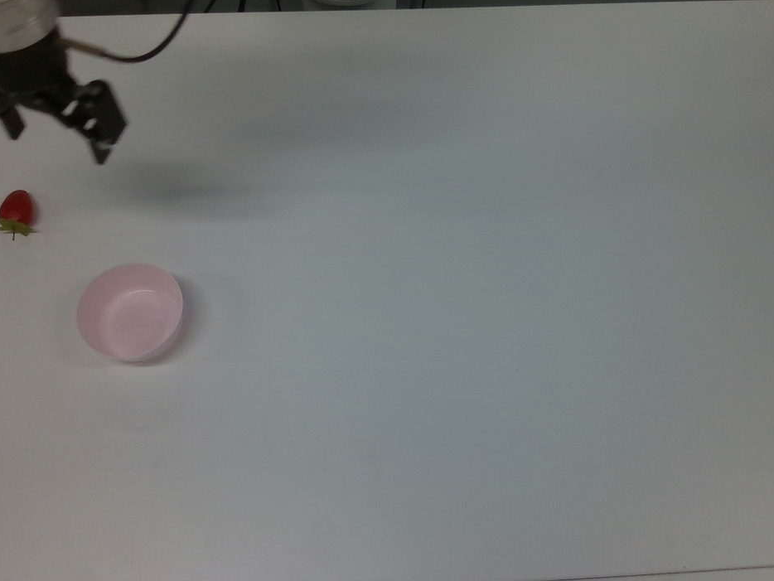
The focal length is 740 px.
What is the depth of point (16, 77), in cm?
61.2
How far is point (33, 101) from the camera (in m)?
0.66
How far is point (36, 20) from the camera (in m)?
0.58
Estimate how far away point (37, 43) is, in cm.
60.2
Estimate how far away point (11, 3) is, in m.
0.55
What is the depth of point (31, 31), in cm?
57.7
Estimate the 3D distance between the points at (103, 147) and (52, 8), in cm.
15.8
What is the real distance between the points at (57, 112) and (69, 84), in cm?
2.9
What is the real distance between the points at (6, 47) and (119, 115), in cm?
12.8
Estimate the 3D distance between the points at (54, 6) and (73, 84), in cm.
8.1
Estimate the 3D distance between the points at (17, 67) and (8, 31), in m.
0.04
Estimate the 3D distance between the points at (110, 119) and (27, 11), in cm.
13.3
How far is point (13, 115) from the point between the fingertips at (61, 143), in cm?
4.9
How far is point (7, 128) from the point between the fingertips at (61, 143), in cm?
4.9
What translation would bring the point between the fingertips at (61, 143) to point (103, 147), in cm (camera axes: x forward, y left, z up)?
-2.6, -5.2, -0.9
